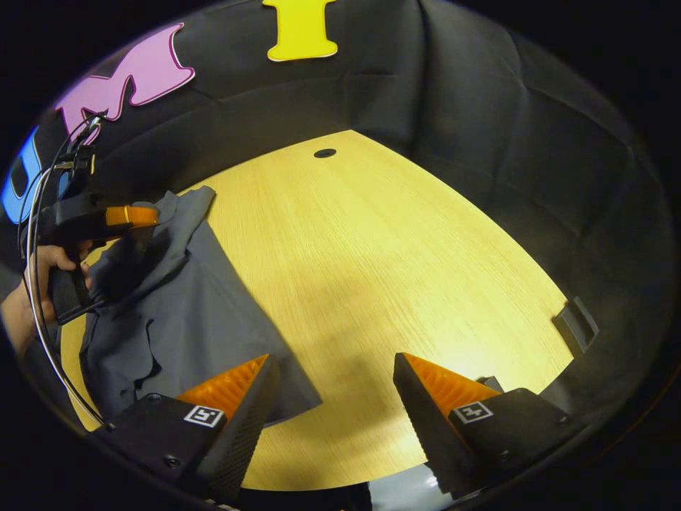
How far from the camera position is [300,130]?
0.53 meters

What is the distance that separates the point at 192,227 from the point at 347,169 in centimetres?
32.3

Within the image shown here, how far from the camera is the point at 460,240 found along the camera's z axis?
27.7 cm

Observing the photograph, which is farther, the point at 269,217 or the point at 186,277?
the point at 269,217

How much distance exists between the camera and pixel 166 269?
28.5 centimetres

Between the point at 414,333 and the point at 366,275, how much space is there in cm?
9.3

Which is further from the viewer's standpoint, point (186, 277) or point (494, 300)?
point (186, 277)

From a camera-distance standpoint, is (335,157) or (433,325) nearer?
(433,325)

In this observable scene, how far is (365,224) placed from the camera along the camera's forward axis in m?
0.32

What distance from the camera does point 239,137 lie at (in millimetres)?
465

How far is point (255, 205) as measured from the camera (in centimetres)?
39.5

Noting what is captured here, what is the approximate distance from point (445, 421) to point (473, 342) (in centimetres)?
15.9

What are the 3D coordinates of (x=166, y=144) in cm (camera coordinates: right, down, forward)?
(-40.2, -30.2, 36.0)

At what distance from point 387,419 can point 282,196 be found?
0.41 metres

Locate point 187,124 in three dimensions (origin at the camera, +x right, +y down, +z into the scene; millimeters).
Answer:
(-340, -342, 350)

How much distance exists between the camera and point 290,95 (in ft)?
1.36

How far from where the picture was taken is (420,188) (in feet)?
1.19
